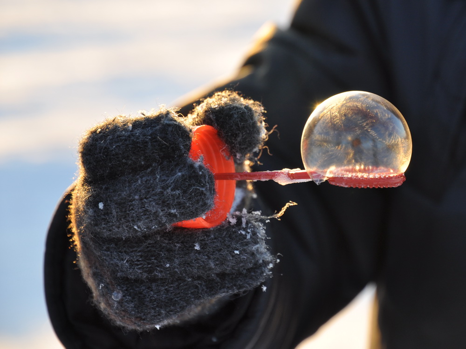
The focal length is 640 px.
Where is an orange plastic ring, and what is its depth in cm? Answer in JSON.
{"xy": [215, 165], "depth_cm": 25.3}
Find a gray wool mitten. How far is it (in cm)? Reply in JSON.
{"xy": [150, 208], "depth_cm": 24.2}
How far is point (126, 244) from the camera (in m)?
0.26
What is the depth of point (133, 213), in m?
0.24
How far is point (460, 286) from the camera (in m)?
0.34
